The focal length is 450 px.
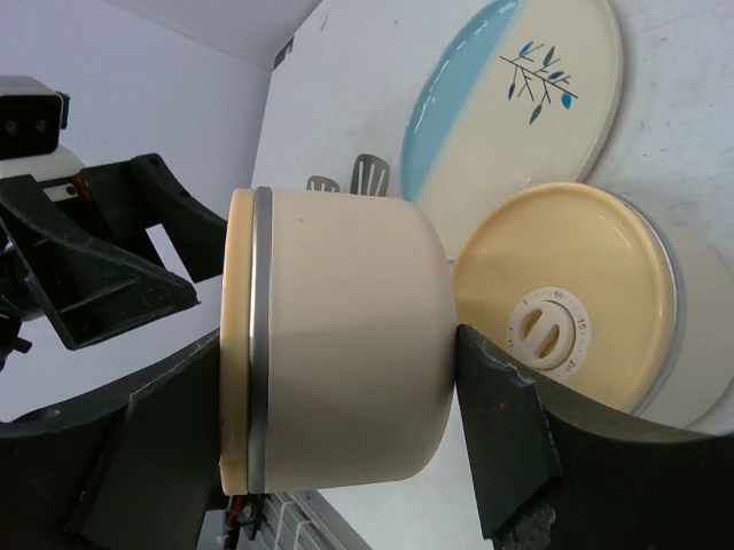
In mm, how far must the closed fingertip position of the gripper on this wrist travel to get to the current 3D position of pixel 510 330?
96

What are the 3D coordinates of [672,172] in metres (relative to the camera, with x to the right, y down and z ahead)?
(0.155, -0.055, 0.225)

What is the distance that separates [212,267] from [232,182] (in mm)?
698

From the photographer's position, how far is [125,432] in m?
0.07

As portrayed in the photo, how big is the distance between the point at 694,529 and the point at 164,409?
3.22 inches

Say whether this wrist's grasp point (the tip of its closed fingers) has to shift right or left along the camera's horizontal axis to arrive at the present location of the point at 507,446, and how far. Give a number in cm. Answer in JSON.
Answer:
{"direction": "right", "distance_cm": 3.3}

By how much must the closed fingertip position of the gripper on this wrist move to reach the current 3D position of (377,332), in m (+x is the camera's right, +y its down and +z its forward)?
(0.009, -0.002, -0.024)

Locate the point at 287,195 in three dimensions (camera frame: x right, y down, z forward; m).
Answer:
(-0.026, -0.028, 0.144)

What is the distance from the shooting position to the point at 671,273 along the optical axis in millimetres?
156

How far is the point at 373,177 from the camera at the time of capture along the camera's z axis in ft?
1.49

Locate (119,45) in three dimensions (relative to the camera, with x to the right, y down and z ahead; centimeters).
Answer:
(-47.6, -45.5, 85.4)

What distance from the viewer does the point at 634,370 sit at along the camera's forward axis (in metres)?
0.15

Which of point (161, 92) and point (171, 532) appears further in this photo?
point (161, 92)

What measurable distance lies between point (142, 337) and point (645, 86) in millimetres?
915

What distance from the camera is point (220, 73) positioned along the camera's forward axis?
95.0 centimetres

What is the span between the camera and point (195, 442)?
99mm

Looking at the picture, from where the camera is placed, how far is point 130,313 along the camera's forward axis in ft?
0.84

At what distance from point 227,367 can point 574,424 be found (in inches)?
3.30

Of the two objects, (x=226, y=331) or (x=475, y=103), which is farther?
(x=475, y=103)

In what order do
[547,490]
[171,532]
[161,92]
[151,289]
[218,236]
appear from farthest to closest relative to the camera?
[161,92] → [218,236] → [151,289] → [171,532] → [547,490]

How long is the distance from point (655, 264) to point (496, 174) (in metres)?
0.18

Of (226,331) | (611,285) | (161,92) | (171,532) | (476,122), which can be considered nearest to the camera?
(171,532)

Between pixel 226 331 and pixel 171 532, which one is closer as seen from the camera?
pixel 171 532

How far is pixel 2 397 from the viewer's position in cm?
78.5

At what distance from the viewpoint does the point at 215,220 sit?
1.040ft

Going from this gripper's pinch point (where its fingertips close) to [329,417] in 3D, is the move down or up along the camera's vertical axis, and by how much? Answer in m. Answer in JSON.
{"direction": "down", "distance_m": 0.021}

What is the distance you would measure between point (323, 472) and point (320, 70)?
691 mm
